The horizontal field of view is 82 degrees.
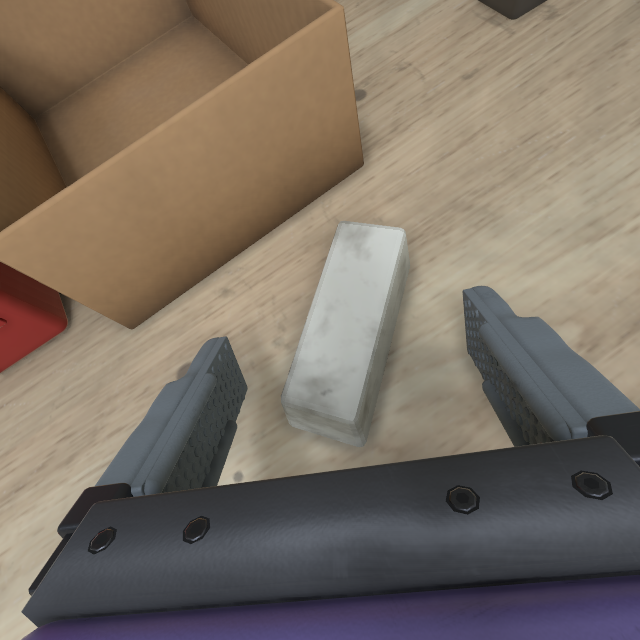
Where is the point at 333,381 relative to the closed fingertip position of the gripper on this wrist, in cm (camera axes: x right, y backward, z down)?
(-0.5, 0.0, 1.6)

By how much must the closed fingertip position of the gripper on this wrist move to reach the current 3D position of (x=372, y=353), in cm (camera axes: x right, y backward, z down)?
(1.1, -0.3, 0.5)

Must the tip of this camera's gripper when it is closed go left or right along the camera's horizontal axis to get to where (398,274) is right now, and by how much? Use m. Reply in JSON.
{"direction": "right", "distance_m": 0.026}

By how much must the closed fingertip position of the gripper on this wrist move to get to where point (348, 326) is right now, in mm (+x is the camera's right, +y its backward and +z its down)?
(2, -8, -7)

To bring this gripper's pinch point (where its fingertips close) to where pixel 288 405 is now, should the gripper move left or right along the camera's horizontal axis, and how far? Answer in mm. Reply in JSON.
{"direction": "left", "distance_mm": 24}

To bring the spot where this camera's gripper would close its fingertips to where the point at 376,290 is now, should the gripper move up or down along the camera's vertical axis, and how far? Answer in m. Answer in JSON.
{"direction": "up", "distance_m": 0.023}

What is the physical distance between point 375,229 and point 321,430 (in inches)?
3.85

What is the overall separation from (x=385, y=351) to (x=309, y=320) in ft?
0.133

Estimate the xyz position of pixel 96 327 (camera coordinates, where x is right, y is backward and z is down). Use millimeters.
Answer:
(-141, -233, 5)

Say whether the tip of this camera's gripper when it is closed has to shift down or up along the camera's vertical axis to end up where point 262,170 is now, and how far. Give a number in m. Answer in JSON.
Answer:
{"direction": "up", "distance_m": 0.088}

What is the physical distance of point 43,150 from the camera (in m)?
0.294

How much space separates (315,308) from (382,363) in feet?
0.136

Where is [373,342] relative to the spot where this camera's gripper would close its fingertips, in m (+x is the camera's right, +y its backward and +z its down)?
(0.012, -0.004, 0.000)

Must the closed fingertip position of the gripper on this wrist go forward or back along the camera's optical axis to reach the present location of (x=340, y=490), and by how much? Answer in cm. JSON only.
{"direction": "back", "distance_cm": 9.1}

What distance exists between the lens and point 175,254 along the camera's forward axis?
202mm

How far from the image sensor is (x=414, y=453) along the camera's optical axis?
0.550ft

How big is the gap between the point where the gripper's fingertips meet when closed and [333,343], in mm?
8

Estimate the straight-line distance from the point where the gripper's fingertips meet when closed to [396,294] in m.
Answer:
0.042

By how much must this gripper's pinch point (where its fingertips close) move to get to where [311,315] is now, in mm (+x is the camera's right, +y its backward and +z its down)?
(-15, -14, -11)

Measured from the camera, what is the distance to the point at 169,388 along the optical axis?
0.125 meters
